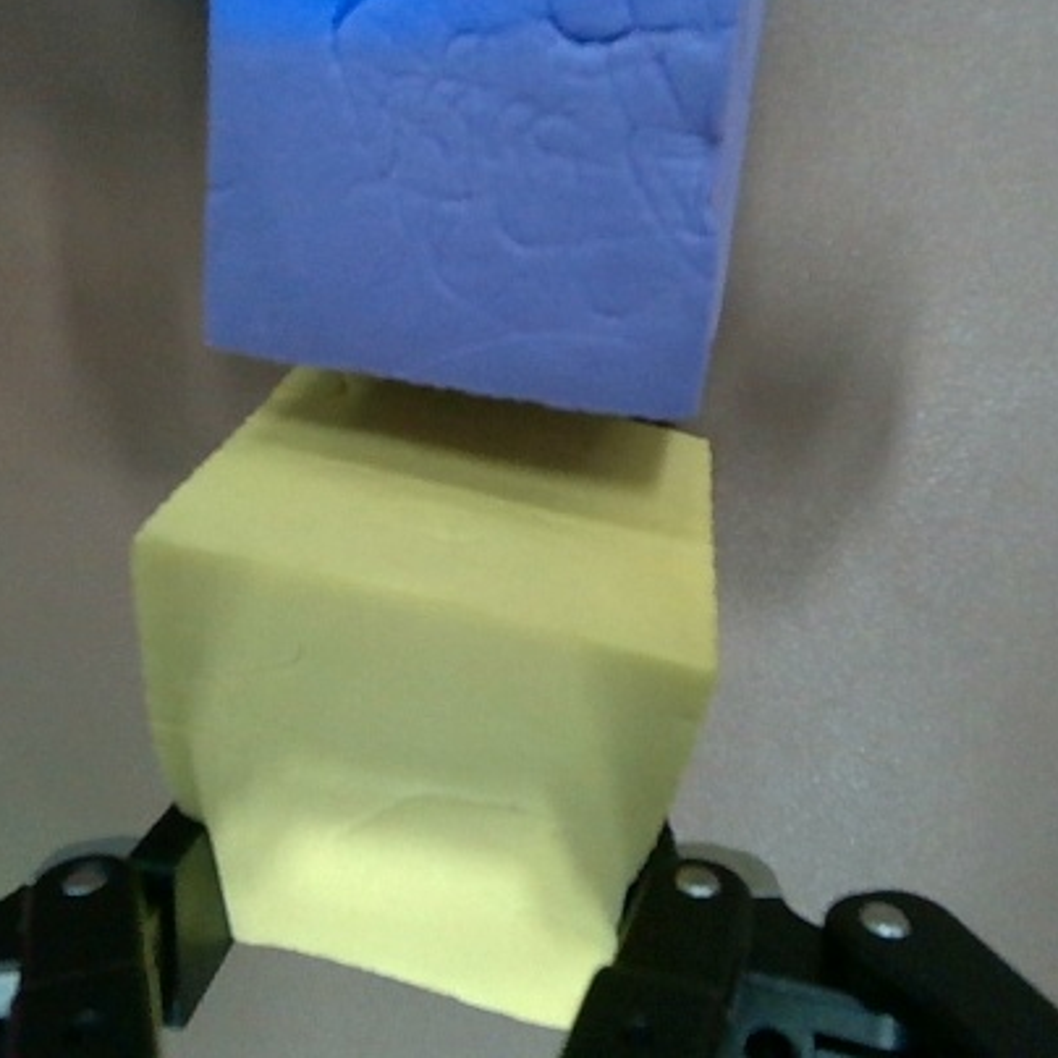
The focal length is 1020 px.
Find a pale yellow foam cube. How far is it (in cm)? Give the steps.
Location: (425, 606)
Endpoints: (140, 610), (689, 747)
Span in the image = sqrt((689 - 140)**2 + (747 - 610)**2) = 566 px
True span ~ 5.8 cm
Depth = focal length * true span / span in the image = 1020 * 5.8 / 566 = 10.5 cm
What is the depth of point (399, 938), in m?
0.12
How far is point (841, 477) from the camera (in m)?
0.16
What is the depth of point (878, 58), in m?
0.14
